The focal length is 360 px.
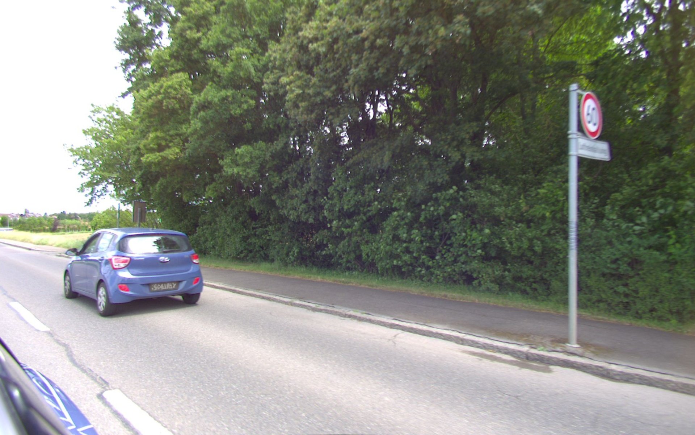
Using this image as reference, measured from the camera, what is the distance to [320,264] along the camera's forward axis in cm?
1426

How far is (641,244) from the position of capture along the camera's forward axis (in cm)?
626

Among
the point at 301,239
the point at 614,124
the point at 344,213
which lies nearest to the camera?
the point at 614,124

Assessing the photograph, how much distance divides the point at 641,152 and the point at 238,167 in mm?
11003

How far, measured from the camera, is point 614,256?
647cm

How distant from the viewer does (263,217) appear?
15.7 meters

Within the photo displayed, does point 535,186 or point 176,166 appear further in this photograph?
point 176,166

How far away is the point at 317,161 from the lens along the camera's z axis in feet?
35.2

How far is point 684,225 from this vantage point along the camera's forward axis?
6.52m

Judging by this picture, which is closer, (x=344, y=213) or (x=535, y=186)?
(x=535, y=186)

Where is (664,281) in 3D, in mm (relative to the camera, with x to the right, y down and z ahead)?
(5262, 1040, 5894)

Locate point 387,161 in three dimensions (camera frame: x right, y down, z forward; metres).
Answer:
(1.01, -1.18, 8.07)

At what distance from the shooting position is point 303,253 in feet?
46.0

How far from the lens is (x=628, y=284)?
254 inches

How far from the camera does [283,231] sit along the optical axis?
14.1m

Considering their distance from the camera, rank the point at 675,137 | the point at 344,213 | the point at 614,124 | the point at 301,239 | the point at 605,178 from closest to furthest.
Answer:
1. the point at 675,137
2. the point at 605,178
3. the point at 614,124
4. the point at 344,213
5. the point at 301,239

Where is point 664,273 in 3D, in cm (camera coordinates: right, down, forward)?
(526, 91, 590)

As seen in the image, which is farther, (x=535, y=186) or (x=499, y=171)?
(x=499, y=171)

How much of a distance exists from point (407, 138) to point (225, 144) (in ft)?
22.4

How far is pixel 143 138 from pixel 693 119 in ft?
56.0

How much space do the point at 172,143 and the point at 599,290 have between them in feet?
45.0

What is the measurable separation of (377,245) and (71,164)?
67.6 ft

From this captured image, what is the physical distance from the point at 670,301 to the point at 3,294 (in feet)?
43.2
